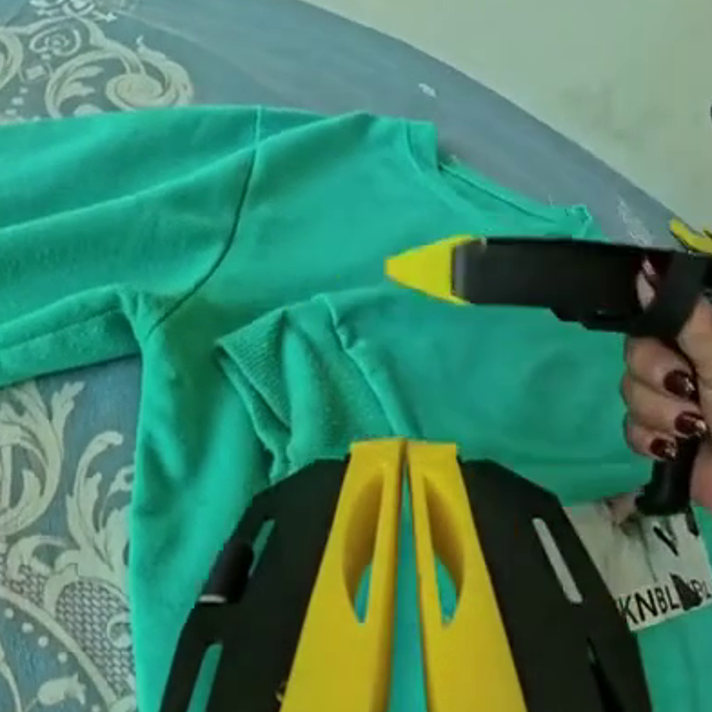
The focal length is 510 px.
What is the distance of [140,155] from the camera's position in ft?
1.02

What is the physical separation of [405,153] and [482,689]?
0.47 m

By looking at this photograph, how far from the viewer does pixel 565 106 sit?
2.635ft

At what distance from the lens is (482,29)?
0.69 metres

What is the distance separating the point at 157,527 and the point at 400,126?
412mm

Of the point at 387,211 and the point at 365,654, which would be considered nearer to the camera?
the point at 365,654

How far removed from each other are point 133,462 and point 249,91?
0.35 m

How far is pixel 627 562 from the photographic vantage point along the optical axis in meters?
0.31

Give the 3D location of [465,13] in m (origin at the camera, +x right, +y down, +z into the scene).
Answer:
(0.147, -0.515, 0.671)

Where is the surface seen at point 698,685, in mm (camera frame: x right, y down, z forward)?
(255, 233, 267)

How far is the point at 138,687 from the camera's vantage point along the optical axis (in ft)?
0.51

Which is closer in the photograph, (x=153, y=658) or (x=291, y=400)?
(x=153, y=658)

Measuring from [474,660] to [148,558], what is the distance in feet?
0.53

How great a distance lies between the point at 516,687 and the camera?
2.33 inches

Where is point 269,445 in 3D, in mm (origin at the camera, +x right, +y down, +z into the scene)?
(-41, 41, 236)

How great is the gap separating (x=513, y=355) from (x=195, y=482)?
0.823 ft

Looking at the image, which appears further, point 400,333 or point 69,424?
point 400,333

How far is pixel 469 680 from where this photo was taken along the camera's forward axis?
0.201ft

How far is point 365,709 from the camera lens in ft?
0.19

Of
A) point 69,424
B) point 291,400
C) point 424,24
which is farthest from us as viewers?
point 424,24

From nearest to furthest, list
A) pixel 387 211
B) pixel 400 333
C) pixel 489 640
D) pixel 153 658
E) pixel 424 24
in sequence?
pixel 489 640 < pixel 153 658 < pixel 400 333 < pixel 387 211 < pixel 424 24

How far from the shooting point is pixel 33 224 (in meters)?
0.23

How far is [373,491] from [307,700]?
0.164ft
